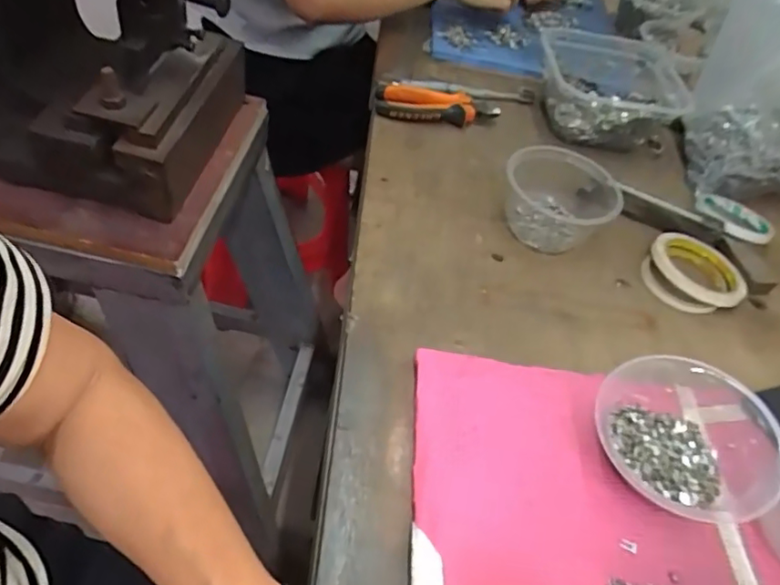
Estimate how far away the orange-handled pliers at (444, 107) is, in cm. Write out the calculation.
Edge pixels: (374, 94), (499, 114)
True size parallel to the image plane ≈ 15.5 cm
Size in the image = sqrt((499 - 374)^2 + (114 - 94)^2) = 127 px
Focal length ≈ 590 px
Distance from the camera = focal length * true size / size in the image = 590 * 15.5 / 127 = 72.0 cm
